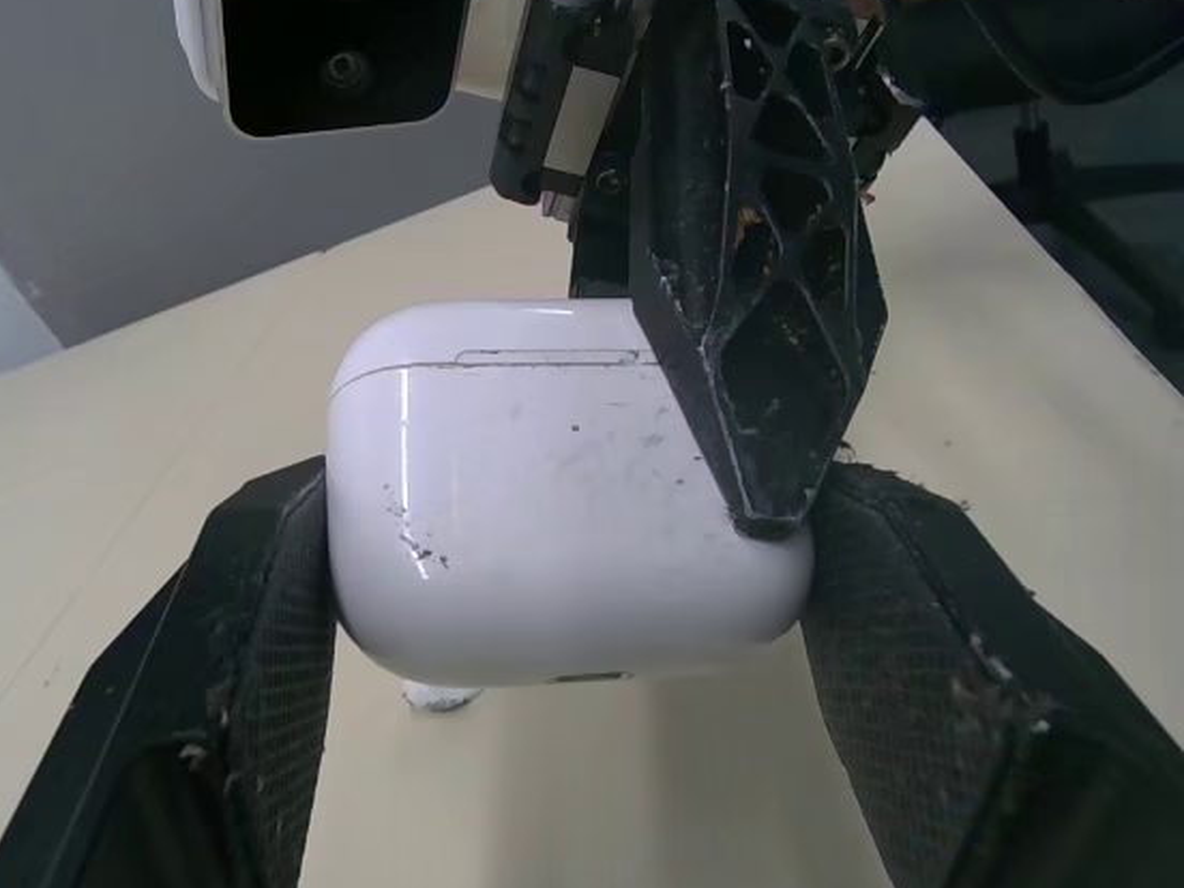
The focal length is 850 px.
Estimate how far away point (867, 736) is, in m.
0.076
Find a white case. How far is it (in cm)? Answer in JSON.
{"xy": [533, 530], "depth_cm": 7.9}
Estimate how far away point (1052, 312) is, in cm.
25.3
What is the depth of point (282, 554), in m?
0.079
